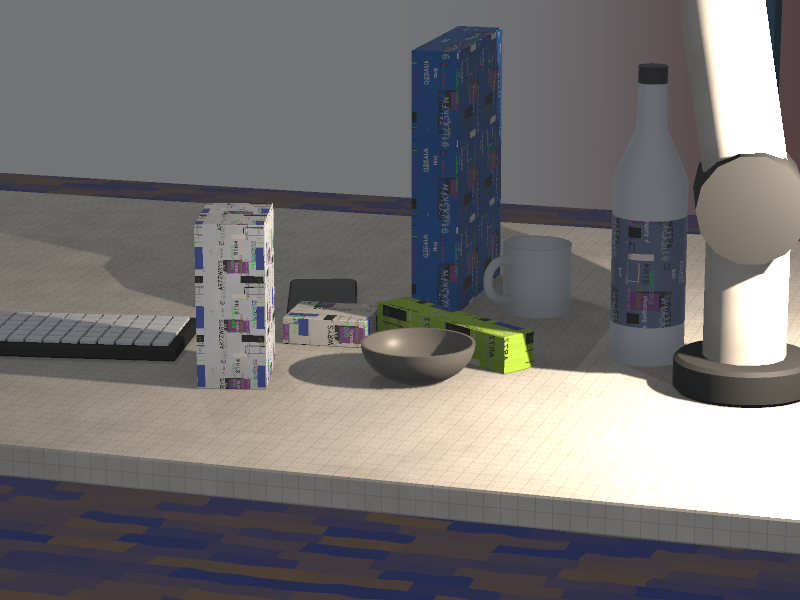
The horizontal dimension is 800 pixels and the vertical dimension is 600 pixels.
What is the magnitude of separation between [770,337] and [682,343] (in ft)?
0.534

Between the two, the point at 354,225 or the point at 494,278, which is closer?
the point at 494,278

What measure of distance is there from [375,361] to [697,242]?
76.3cm

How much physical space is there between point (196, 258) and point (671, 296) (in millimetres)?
482

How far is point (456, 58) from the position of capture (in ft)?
8.711

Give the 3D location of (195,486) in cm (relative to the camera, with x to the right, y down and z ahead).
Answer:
(-18.2, 16.6, 221.4)

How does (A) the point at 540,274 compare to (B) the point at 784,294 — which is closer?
(B) the point at 784,294

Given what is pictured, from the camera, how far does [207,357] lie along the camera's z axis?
2432 mm

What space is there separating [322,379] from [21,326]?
35.1 cm

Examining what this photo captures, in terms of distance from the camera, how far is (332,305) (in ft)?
8.683

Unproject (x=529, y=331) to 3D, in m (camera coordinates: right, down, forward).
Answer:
(0.130, 0.032, 2.505)

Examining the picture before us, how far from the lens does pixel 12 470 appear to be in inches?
89.17

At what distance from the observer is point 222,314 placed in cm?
242.1

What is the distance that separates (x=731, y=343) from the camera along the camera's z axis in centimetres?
239.0

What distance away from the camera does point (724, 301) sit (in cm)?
238.5

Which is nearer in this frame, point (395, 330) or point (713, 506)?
point (713, 506)

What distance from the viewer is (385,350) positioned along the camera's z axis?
2506mm

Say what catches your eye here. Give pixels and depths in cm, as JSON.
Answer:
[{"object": "mug", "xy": [533, 277], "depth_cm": 270.0}, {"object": "bowl", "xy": [418, 354], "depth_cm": 251.5}]
